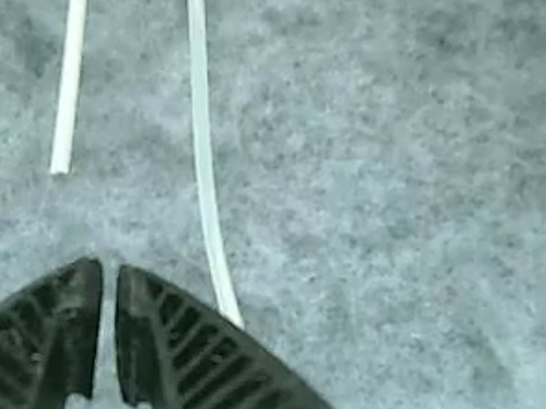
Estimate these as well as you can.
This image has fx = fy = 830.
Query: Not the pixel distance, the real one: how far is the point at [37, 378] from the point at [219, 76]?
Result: 0.076 m.
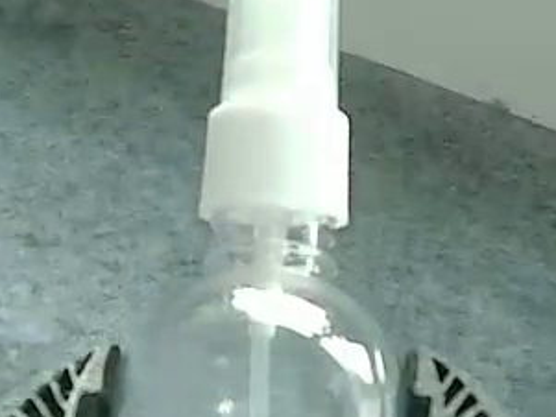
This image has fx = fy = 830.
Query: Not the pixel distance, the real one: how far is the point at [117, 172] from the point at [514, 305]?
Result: 0.167 m.
